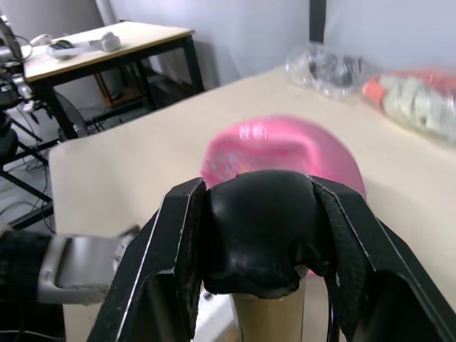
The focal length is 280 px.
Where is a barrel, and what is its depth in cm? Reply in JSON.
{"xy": [267, 320], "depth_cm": 9.1}
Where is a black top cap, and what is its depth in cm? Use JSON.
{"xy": [259, 226], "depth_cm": 7.3}
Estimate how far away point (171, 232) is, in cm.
6.5
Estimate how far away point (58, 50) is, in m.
1.248
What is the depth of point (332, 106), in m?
0.612
